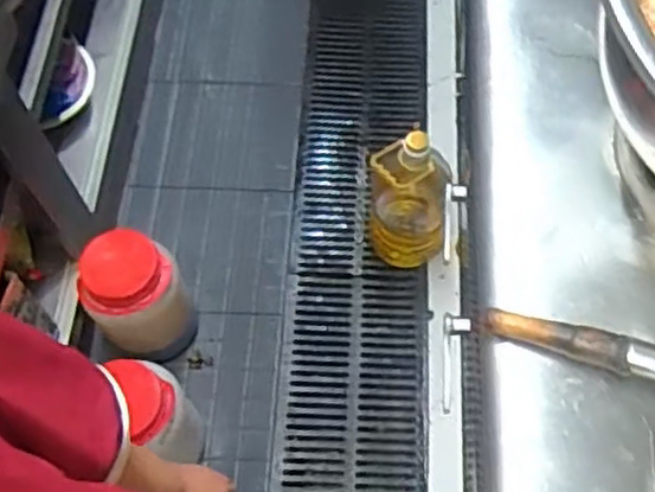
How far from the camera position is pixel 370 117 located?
1.95m

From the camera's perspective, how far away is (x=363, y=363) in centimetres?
161.5

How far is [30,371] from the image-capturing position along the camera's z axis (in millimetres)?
493

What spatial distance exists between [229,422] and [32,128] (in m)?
0.65

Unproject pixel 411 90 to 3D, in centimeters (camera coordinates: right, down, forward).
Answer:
(21.0, -38.6, 198.0)

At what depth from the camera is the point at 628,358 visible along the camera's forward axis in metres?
0.70

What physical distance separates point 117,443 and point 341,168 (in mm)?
1329

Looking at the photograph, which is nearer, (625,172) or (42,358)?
(42,358)

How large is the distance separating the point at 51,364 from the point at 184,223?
126.1 centimetres

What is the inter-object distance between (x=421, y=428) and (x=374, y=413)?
3.83 inches

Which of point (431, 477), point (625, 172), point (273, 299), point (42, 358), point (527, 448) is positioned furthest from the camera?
point (273, 299)

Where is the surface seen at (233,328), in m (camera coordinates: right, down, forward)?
(-0.191, 0.171, 1.648)

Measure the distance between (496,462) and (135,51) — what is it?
156.8 cm

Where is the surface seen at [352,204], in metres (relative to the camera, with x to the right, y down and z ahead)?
(0.056, -0.093, 1.784)

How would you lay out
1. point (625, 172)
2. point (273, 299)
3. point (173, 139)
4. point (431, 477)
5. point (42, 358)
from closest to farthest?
point (42, 358)
point (625, 172)
point (431, 477)
point (273, 299)
point (173, 139)

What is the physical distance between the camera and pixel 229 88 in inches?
78.98

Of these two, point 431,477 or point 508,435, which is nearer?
point 508,435

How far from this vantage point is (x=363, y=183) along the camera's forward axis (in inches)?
70.40

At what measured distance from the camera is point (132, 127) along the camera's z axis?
6.446 feet

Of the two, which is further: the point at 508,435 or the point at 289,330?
the point at 289,330

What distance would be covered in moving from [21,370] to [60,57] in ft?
4.35

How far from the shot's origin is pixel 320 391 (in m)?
1.60

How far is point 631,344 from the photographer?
27.76 inches
